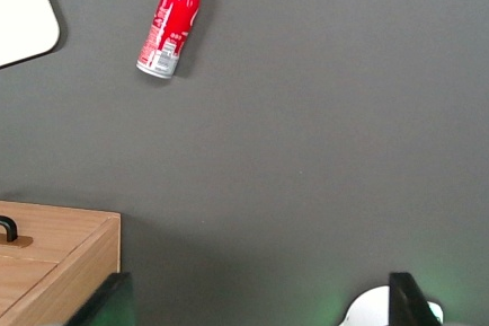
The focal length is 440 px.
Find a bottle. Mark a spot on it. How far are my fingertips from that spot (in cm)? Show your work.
Where the fingertips would meet: pixel (256, 280), depth ~ 15.5 cm
Bottle: pixel (177, 9), depth ~ 59.3 cm
Ahead = object depth - fingertip depth = 59.3 - 15.5 = 43.8 cm
Right of the fingertips ~ -13.5 cm
Down from the fingertips ~ -22.0 cm
Distance = sqrt(ahead**2 + right**2 + down**2) = sqrt(43.8**2 + (-13.5)**2 + (-22.0)**2) = 50.8 cm
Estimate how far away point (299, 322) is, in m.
0.736
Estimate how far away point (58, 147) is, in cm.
67.4
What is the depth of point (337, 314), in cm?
73.3
